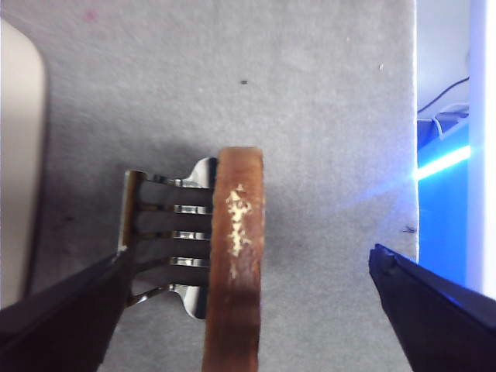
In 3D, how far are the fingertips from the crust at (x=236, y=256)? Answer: About 1.8 cm.
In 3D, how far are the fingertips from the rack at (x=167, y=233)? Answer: About 14.2 cm.
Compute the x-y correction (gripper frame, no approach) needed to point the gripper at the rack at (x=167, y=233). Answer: Left: 6.4 cm, then down: 5.2 cm.
